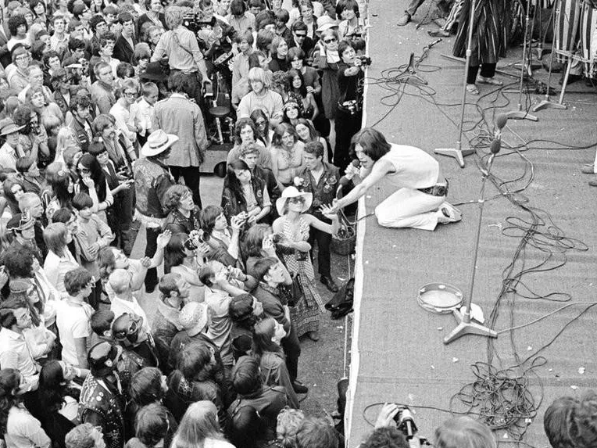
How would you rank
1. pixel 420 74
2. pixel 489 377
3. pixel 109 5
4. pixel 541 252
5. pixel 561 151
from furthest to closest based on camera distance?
1. pixel 109 5
2. pixel 420 74
3. pixel 561 151
4. pixel 541 252
5. pixel 489 377

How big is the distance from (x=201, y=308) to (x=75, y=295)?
802 mm

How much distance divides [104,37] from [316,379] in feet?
16.2

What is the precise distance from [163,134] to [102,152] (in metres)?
0.58

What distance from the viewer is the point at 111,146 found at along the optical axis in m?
6.92

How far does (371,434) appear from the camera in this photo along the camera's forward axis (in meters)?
3.16

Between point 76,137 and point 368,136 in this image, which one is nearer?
point 368,136

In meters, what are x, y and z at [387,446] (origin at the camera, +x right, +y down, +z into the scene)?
(0.36, 0.89, 3.06)

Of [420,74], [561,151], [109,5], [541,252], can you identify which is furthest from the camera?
[109,5]

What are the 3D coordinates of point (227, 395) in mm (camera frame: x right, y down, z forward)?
(-401, 970, 4309)

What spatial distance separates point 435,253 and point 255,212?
62.0 inches

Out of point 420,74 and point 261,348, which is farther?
point 420,74

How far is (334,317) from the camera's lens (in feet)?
21.5

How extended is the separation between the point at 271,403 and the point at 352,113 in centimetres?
447

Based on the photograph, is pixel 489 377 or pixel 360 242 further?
pixel 360 242

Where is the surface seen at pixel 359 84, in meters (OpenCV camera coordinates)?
(0.65, -1.48, 8.09)

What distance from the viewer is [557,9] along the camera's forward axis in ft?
24.6

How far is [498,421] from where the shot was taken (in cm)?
404

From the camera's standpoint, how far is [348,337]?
615 centimetres

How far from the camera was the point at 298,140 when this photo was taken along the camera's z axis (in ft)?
22.2

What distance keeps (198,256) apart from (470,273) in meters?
1.89

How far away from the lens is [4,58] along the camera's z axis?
9.21 m

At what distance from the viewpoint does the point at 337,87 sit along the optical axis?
822cm
